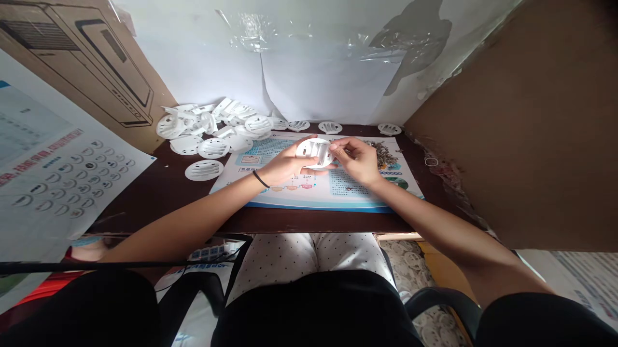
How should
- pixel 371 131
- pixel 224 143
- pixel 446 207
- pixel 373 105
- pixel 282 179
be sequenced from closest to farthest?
pixel 282 179
pixel 446 207
pixel 224 143
pixel 373 105
pixel 371 131

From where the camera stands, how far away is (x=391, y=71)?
33.7cm

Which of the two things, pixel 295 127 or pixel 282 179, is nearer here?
pixel 282 179

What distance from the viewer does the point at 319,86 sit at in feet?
1.233

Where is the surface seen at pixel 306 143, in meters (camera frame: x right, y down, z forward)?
(-0.004, -0.071, 0.271)

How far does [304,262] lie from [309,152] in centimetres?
36.8

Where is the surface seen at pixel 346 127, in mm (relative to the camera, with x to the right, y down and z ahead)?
(117, -195, 478)

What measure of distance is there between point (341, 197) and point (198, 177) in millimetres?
283

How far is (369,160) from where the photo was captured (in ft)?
0.825

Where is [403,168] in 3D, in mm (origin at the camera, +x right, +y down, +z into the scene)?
(228, -20, 369)

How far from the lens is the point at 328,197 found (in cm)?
30.1

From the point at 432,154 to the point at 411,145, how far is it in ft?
0.196

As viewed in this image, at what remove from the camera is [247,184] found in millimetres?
235

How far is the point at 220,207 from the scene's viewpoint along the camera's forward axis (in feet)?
0.725

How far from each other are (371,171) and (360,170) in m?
0.020

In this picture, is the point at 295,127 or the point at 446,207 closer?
the point at 446,207

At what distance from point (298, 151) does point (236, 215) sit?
0.211 meters

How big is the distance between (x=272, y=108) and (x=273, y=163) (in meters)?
0.283

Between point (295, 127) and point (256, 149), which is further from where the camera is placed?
point (295, 127)

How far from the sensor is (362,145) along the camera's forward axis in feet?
0.823

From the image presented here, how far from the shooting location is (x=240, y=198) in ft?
0.783

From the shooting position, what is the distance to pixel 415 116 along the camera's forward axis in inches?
17.36

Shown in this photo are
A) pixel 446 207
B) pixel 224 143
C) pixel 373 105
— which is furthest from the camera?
pixel 373 105
